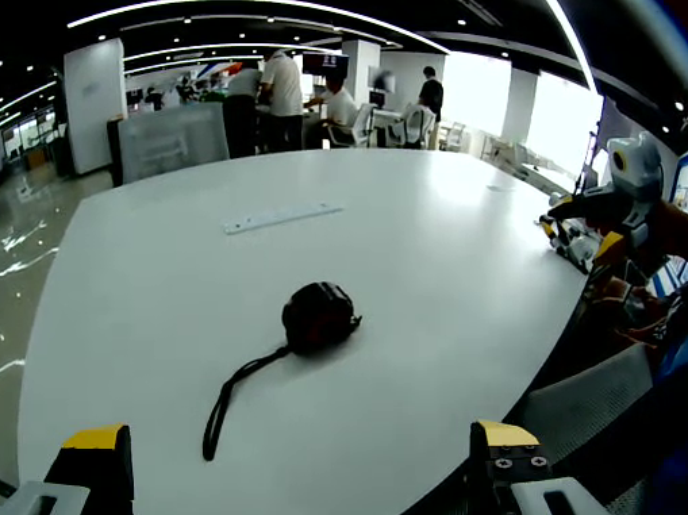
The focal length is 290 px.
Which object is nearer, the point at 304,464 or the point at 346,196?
the point at 304,464

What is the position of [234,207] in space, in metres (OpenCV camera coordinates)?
(-0.264, -0.127, 0.663)

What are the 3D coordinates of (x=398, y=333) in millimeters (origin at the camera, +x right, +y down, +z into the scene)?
(77, 105, 390)

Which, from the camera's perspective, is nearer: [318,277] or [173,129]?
[318,277]

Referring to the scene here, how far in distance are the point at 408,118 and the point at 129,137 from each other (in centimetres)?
304.3

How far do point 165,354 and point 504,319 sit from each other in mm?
534

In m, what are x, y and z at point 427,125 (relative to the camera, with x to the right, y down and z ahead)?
(1.039, -1.610, 3.131)

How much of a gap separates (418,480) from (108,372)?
0.398 m

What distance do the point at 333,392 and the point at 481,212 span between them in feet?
2.515

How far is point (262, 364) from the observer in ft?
1.051

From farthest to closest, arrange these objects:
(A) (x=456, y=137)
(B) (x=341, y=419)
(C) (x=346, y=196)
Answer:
(A) (x=456, y=137), (C) (x=346, y=196), (B) (x=341, y=419)

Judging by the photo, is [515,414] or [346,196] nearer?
[515,414]

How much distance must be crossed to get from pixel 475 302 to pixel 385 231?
0.253m

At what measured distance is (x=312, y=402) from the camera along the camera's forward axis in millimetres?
290

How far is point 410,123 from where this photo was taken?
3.142 meters

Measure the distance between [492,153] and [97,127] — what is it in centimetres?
654.2

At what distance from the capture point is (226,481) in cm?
19.7

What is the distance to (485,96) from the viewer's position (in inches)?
162.24

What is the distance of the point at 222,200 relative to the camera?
69.4cm

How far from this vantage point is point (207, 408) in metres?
0.259

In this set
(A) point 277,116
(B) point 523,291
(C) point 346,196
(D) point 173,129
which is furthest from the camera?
(A) point 277,116

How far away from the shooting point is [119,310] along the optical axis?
0.348 m

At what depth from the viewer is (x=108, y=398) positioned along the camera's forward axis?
23.1cm
